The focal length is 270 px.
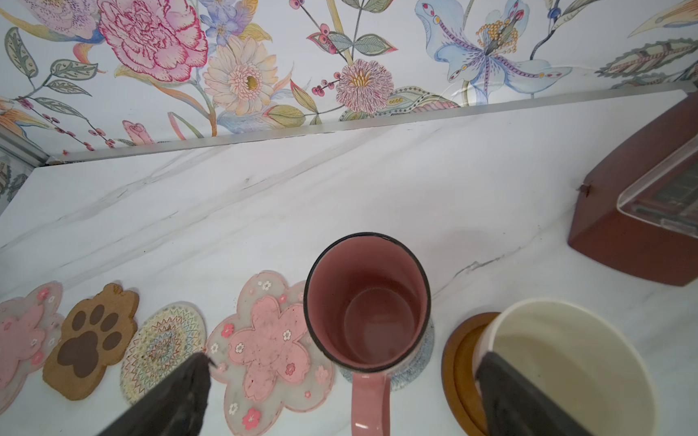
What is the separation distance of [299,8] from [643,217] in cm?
41.4

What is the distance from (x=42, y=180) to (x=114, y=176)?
0.605 feet

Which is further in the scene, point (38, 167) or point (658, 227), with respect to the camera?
point (38, 167)

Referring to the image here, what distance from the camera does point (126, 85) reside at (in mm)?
439

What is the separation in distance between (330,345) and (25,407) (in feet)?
1.355

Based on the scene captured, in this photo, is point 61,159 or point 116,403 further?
point 61,159

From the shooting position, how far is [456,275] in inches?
11.90

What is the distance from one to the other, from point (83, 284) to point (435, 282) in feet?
1.595

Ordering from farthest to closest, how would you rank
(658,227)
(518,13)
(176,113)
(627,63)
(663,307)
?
(176,113) → (627,63) → (518,13) → (663,307) → (658,227)

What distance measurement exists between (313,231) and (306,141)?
0.155m

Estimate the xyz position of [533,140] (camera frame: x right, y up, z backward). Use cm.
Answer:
(24.2, 9.6, -36.6)

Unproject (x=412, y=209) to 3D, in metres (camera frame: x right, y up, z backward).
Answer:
(0.080, 0.010, -0.349)

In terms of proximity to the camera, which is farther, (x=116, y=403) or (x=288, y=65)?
(x=288, y=65)

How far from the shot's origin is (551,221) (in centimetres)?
31.2

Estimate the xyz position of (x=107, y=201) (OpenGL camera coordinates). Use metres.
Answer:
(-0.417, 0.027, -0.456)

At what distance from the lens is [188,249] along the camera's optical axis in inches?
15.01

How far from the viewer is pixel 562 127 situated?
0.367 meters

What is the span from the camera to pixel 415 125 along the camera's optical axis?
1.358 ft

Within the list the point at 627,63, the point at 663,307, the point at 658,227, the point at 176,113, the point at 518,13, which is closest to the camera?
the point at 658,227

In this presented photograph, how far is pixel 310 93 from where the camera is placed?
44.1 cm

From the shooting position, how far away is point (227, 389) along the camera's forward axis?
0.941 feet

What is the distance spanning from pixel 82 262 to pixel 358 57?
0.507m

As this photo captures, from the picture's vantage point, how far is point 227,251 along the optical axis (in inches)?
14.50
